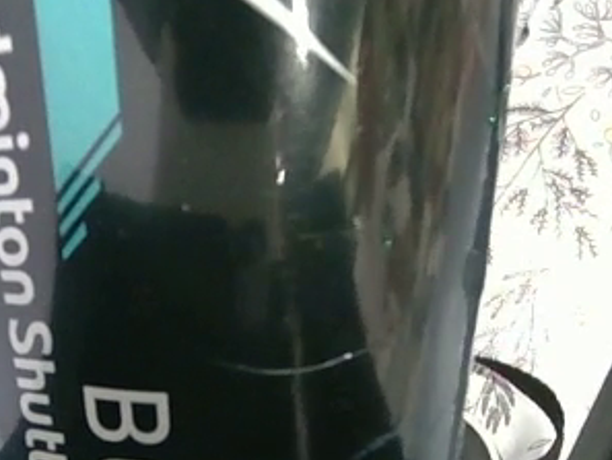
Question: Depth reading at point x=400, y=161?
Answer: 7.4 cm

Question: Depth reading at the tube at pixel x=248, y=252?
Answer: 7.0 cm

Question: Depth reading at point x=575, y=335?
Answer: 37.8 cm

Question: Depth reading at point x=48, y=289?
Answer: 7.1 cm

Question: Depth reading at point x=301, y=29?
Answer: 6.7 cm

